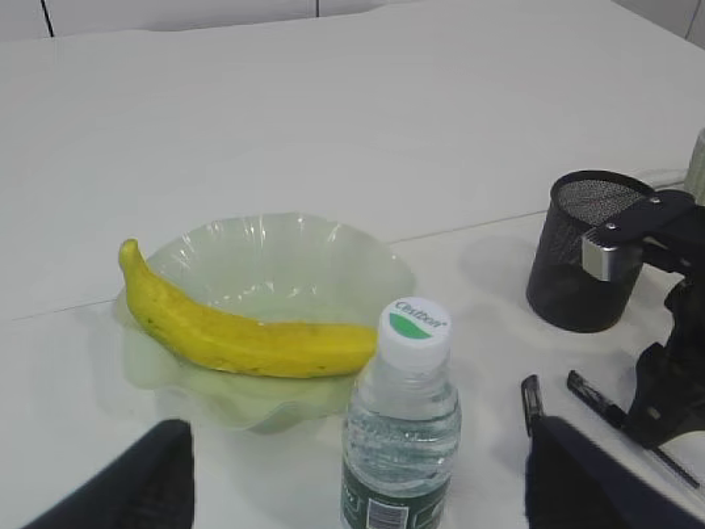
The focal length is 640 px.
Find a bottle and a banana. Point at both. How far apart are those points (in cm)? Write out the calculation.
Bottle: at (402, 427), depth ~ 30.2 cm
Banana: at (218, 340), depth ~ 46.5 cm
Difference in the image plane ~ 12.3 cm
Depth difference = 46.5 - 30.2 = 16.3 cm
Straight-line distance = sqrt(difference in the image plane**2 + depth difference**2) = sqrt(12.3**2 + 16.3**2) = 20.4 cm
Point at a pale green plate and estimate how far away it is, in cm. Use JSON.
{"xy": [271, 268], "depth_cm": 54.7}
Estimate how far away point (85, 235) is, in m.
0.61
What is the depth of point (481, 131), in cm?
78.9
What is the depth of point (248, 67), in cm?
91.1
